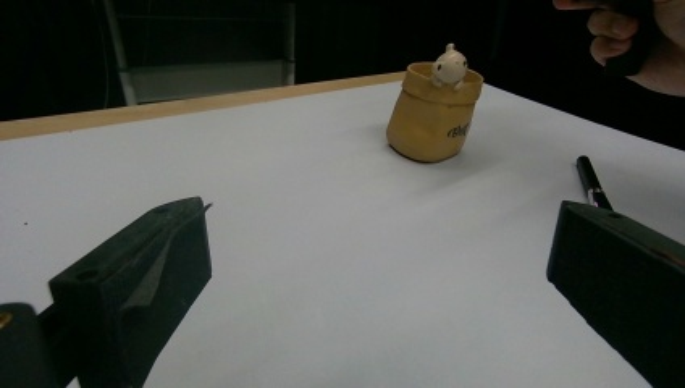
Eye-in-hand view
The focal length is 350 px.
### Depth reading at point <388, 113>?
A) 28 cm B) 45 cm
B

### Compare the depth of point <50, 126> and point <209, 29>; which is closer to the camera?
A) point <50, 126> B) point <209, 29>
A

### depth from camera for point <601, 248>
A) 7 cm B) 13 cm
A

